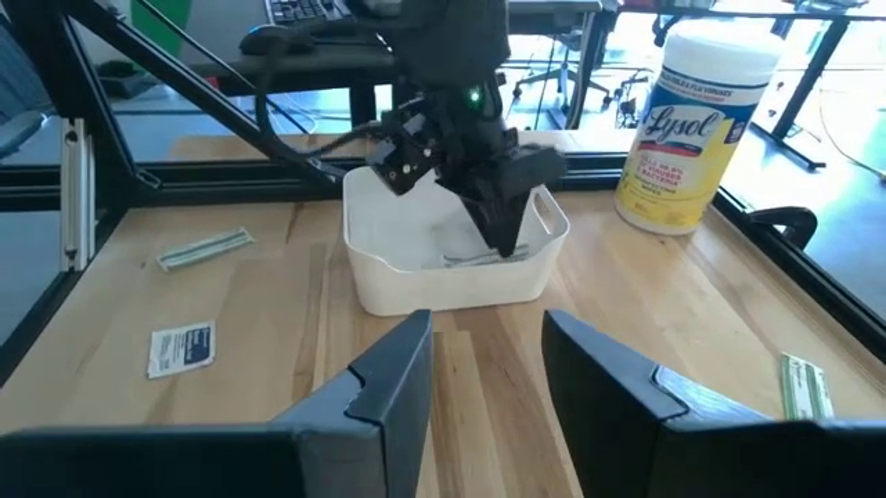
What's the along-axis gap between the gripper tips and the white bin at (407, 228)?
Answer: 383 mm
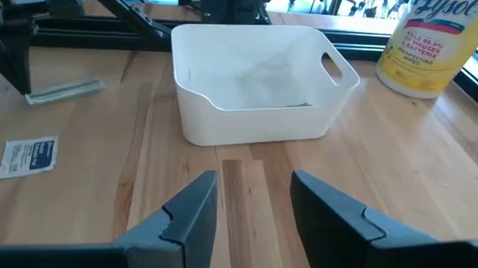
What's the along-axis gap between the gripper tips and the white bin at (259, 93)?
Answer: 298 mm
